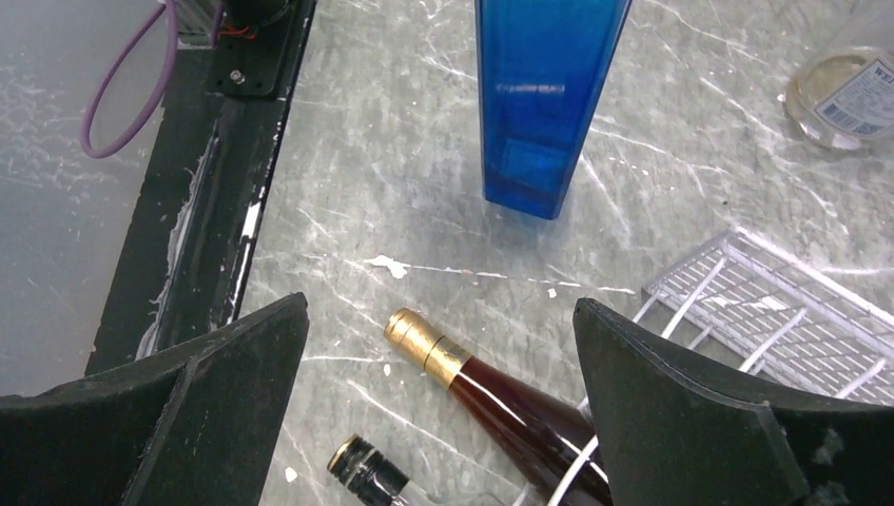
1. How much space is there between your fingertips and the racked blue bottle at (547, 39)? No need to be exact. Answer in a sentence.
The gap from the gripper tips to the racked blue bottle is around 5 in.
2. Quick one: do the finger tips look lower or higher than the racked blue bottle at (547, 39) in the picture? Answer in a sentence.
In the picture, the finger tips appear lower than the racked blue bottle at (547, 39).
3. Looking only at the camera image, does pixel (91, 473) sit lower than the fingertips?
Yes.
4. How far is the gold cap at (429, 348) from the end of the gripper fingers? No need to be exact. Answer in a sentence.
The gold cap at (429, 348) sits 7 in from the gripper's fingertips.
